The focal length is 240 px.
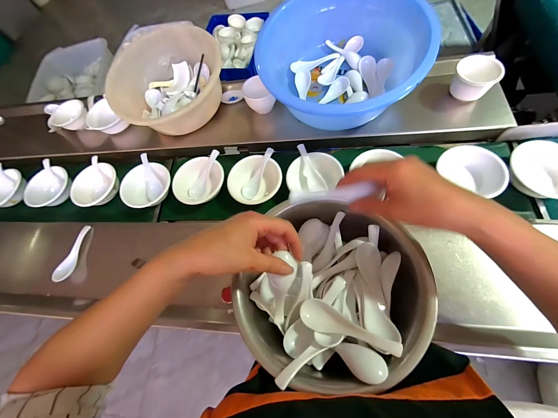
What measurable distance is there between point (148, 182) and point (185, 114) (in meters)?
0.192

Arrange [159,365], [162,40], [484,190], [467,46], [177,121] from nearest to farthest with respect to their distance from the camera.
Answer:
1. [484,190]
2. [177,121]
3. [162,40]
4. [159,365]
5. [467,46]

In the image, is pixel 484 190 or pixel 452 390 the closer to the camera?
pixel 452 390

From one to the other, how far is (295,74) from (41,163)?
2.232 ft

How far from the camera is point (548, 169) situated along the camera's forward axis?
0.429 metres

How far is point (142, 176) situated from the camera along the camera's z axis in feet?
1.852

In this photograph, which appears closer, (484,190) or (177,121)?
(484,190)

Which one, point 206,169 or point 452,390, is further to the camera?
point 206,169

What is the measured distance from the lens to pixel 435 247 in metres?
0.395

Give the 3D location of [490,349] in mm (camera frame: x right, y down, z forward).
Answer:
(304, 203, 338)

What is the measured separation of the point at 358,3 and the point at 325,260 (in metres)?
0.553

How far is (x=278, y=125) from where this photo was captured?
23.53 inches

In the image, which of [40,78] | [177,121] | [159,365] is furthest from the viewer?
[40,78]

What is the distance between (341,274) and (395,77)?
0.430 meters

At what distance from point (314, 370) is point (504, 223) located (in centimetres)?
26.0

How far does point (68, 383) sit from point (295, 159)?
44.5 cm

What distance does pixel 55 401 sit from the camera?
211 mm

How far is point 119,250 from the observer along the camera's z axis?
578 mm

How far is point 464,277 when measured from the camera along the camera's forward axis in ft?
1.200

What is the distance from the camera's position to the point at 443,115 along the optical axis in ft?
1.730

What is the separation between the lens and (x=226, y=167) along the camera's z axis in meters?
0.514

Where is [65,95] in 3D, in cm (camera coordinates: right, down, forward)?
(-157.4, -83.8, 173.5)

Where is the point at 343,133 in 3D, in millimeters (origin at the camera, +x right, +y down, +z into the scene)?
(156, -183, 572)
